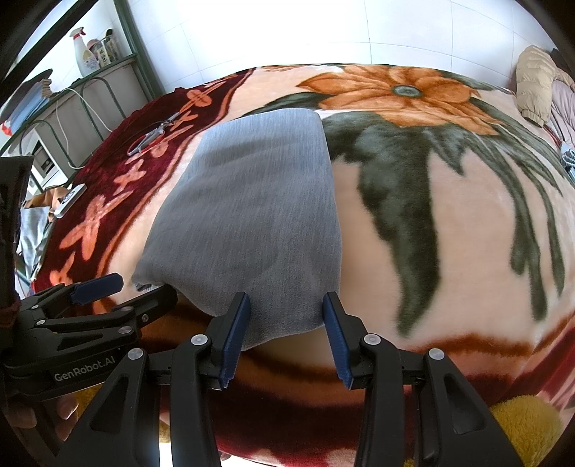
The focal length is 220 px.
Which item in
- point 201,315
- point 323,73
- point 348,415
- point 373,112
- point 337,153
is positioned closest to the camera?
point 348,415

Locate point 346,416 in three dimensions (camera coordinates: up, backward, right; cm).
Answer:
(-10.7, -10.1, 3.6)

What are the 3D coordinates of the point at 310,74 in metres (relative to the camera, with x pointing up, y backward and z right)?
(0.439, -0.462, 0.060)

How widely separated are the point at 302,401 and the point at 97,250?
11.86 inches

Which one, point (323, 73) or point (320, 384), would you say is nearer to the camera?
point (320, 384)

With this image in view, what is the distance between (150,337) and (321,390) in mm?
138

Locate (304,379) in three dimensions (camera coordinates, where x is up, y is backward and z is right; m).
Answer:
(-0.086, -0.119, 0.011)

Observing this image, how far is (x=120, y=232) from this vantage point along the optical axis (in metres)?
0.226

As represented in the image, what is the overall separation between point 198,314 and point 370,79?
59.4cm

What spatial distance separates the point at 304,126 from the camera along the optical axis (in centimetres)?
18.8

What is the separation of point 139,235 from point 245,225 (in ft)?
0.508

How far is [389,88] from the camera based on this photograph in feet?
1.245

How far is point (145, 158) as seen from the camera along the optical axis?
14.65 inches

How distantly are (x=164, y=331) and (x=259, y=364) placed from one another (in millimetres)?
82

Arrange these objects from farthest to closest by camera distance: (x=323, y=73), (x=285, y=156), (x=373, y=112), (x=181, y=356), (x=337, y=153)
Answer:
(x=323, y=73) > (x=373, y=112) > (x=337, y=153) > (x=285, y=156) > (x=181, y=356)

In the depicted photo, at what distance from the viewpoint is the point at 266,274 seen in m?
0.126

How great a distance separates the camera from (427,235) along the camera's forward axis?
0.494 ft

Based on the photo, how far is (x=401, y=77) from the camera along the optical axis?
39.6 centimetres

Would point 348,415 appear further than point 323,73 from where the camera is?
No

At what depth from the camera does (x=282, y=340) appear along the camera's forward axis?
13.4cm

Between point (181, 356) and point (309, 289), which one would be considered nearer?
point (181, 356)

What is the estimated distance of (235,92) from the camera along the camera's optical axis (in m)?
0.484
